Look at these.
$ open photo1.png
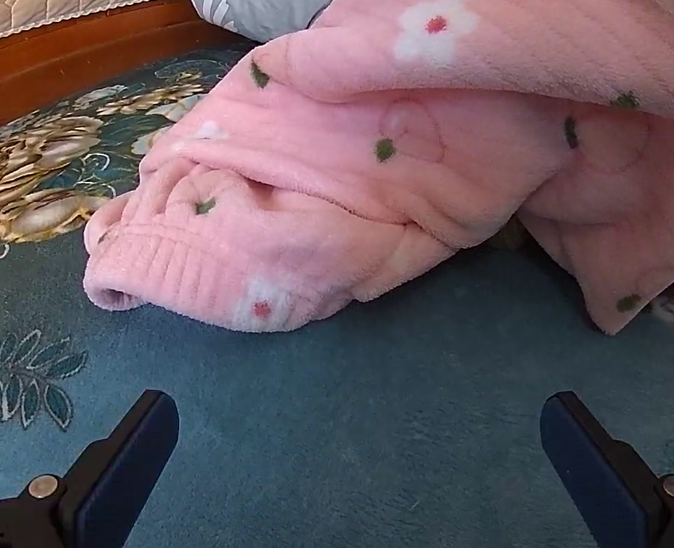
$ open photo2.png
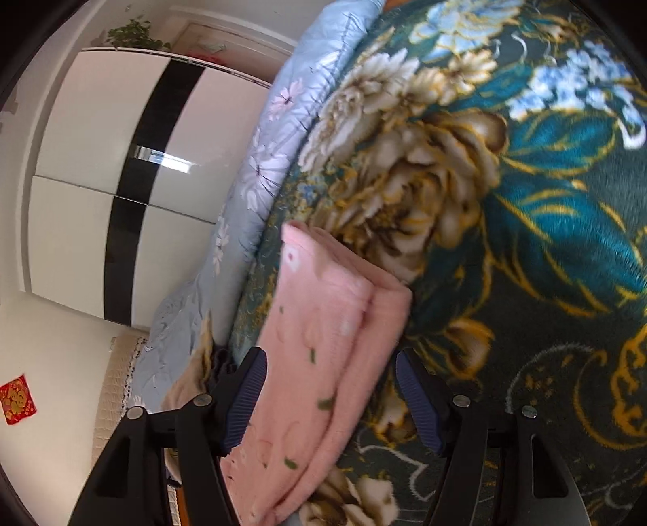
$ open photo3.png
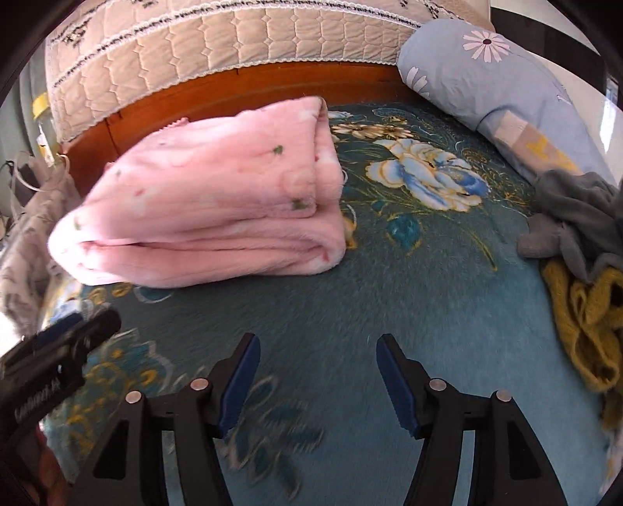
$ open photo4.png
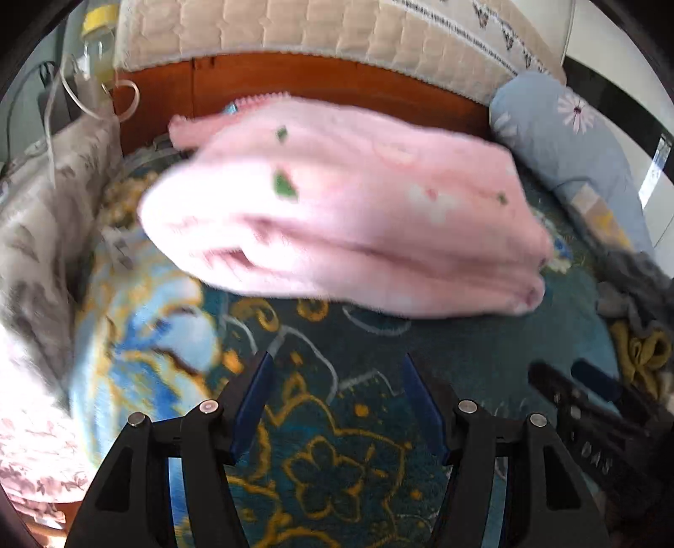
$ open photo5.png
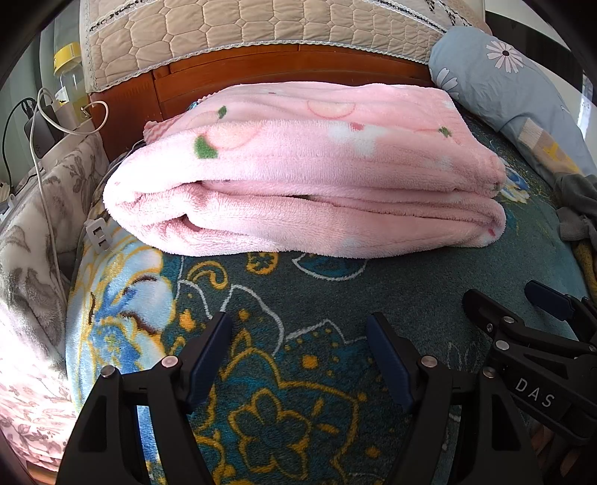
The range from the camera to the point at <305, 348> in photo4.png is 11.5 centimeters.
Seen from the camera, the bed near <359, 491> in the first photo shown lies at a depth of 14.5 centimeters.
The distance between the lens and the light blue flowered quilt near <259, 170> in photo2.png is 47.1 centimeters.
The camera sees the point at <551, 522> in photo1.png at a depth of 13.0 centimeters.
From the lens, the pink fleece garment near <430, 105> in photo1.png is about 18.6 centimeters away.
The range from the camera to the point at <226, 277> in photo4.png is 12.2 centimeters.
